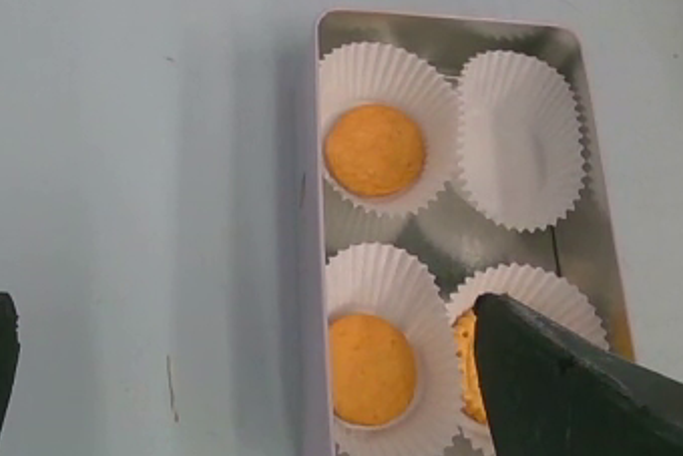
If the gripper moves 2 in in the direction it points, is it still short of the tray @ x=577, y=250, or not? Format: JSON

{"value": true}

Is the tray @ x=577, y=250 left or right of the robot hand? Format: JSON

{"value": "right"}

